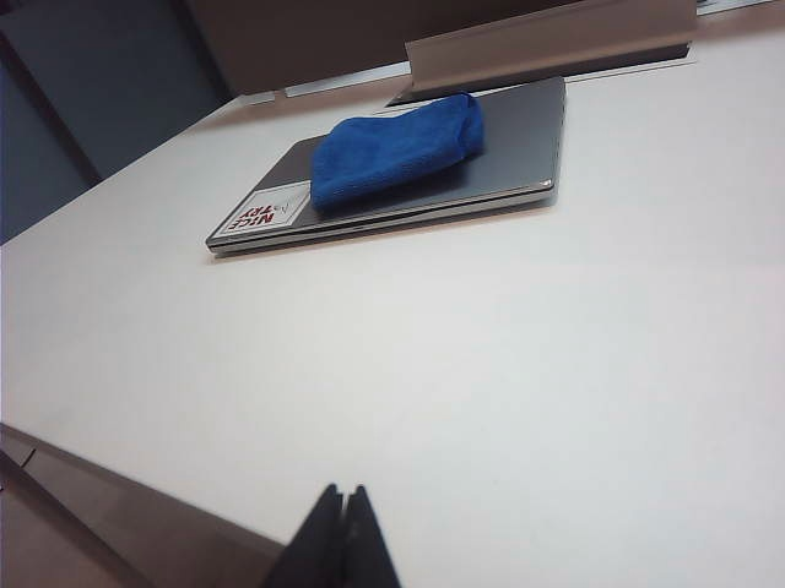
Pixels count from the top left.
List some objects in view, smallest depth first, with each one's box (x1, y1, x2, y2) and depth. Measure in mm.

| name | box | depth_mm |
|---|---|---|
| gray laptop | [206, 77, 564, 252] | 443 |
| blue cloth | [310, 94, 483, 211] | 498 |

